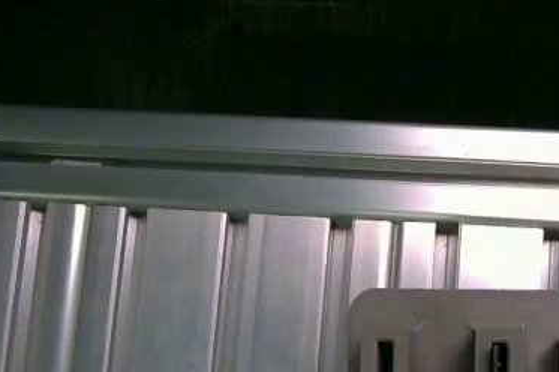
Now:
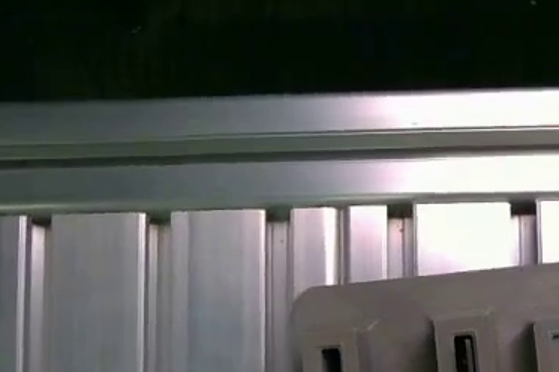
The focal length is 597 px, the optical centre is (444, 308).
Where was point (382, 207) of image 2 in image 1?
[432, 225]
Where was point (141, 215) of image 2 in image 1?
[223, 214]
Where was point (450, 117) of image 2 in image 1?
[498, 152]
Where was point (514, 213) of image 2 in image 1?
[546, 239]
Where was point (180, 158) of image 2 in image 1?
[261, 168]
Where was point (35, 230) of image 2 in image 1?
[130, 220]
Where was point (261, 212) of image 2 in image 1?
[326, 220]
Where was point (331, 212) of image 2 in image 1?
[387, 225]
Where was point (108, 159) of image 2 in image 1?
[199, 165]
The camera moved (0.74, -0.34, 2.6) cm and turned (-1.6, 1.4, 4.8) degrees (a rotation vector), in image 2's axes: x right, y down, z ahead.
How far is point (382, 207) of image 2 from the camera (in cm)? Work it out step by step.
Match in image 1: (432, 225)
Lens distortion: small
Corrected for the turn = (432, 225) rotated by (1.6, -1.4, -4.8) degrees = (410, 210)
Shift in x = 410 - 382 = 28 px
Pixels from centre = 410 - 444 = -34 px
Depth = (focal length × move right - pixels from centre × move ahead) / shift = (597 × 0.74 - (-34) × 2.6) / 28 = (441.78 - (-88.4)) / 28 = 530.18 / 28 = 18.9 cm
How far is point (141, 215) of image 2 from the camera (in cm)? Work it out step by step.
Match in image 1: (223, 214)
Lens distortion: small
Corrected for the turn = (223, 214) rotated by (1.6, -1.4, -4.8) degrees = (197, 216)
Shift in x = 197 - 141 = 56 px
Pixels from centre = 197 - 444 = -247 px
Depth = (focal length × move right - pixels from centre × move ahead) / shift = (597 × 0.74 - (-247) × 2.6) / 56 = (441.78 - (-642.2)) / 56 = 1083.98 / 56 = 19.4 cm
